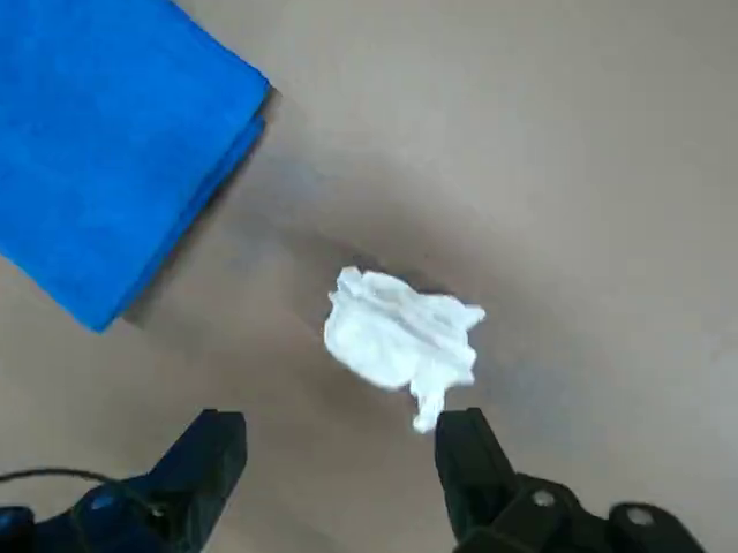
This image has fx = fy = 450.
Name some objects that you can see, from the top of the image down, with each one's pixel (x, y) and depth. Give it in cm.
- blue cloth: [120, 120], 24.6 cm
- crumpled white tissue: [392, 335], 27.4 cm

